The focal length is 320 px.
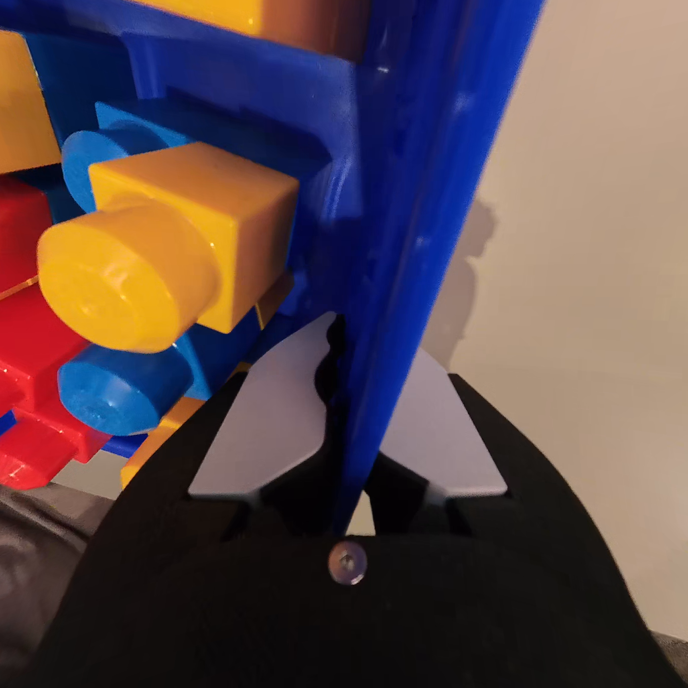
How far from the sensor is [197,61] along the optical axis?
106 mm

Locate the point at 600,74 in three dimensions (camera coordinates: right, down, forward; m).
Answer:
(0.101, -0.106, 0.121)

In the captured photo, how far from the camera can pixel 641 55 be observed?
11.6 cm

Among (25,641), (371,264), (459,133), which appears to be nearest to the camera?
(459,133)

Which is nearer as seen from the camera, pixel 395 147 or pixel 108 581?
pixel 108 581

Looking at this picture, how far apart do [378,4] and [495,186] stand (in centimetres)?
8.8

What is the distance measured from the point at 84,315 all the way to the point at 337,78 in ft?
0.330

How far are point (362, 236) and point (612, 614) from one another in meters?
0.118

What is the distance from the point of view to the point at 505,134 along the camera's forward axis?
0.450ft

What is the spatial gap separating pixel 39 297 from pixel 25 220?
0.035m

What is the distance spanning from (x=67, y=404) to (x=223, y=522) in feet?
0.198

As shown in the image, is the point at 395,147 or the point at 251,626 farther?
the point at 395,147

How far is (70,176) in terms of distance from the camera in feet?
0.287

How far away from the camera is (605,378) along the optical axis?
18.9 cm

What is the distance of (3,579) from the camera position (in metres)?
0.369

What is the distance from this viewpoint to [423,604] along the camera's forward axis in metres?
0.046

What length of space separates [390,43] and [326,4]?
0.038 m

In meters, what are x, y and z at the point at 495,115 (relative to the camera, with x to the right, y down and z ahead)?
(0.017, -0.026, 0.035)

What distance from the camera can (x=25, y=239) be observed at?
112mm

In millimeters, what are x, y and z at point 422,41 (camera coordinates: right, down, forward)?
(16, -59, 61)

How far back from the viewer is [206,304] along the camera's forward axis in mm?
74

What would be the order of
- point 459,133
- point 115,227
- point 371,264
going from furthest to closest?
1. point 371,264
2. point 115,227
3. point 459,133

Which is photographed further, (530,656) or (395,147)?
(395,147)
